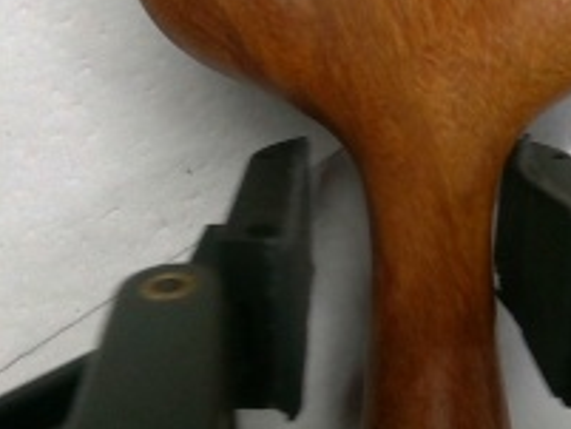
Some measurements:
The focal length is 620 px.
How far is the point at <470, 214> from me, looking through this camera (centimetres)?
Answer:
~8.3 cm
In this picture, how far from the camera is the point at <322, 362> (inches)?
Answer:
~4.3 in
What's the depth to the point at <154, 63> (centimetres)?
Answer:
~11.6 cm
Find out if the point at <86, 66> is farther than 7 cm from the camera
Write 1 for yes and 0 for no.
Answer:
1
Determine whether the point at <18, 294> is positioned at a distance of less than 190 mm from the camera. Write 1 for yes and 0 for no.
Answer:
1
